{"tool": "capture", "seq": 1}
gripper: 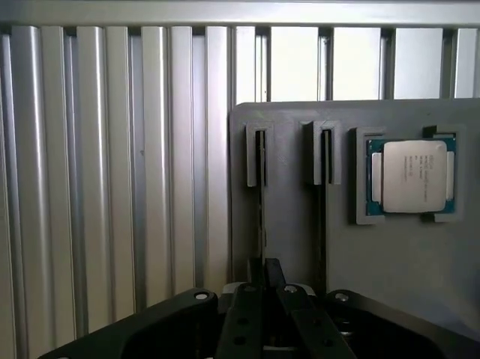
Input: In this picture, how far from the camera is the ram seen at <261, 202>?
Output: 181 millimetres
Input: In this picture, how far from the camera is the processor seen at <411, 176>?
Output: 171 millimetres
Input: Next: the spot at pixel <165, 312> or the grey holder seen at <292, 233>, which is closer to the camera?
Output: the spot at pixel <165, 312>
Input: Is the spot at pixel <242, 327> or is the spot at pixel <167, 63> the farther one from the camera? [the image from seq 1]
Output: the spot at pixel <167, 63>
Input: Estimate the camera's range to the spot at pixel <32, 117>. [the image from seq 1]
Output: 186 millimetres
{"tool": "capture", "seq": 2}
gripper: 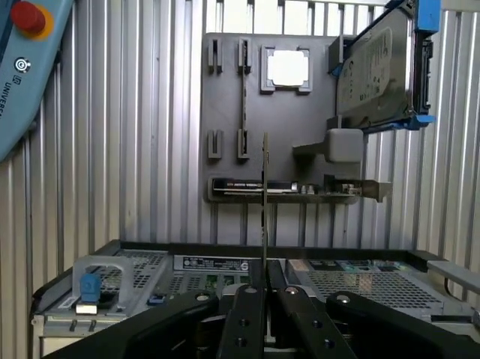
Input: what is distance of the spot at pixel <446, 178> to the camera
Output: 404 millimetres
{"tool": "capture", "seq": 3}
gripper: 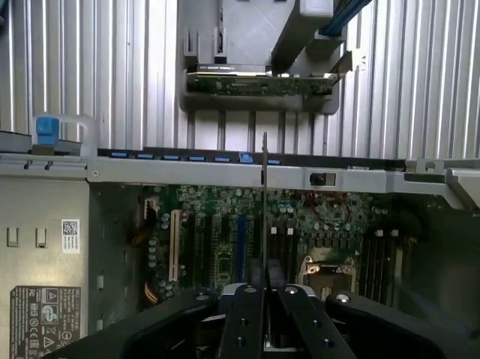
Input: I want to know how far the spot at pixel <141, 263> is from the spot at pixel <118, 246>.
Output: 90 millimetres
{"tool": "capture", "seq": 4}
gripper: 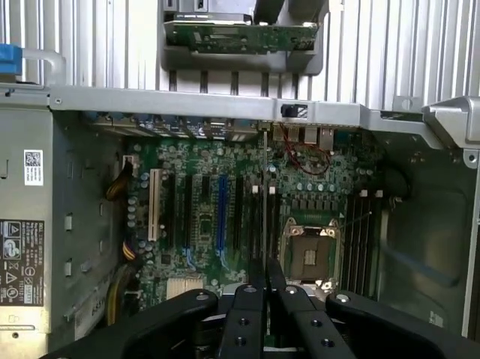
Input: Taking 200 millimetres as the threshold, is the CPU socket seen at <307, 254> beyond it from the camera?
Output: yes
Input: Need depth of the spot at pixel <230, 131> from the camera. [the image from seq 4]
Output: 272 millimetres
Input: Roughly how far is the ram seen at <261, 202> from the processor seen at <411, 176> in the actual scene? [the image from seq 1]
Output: 89 millimetres
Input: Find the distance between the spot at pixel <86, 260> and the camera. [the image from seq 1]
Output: 192 millimetres
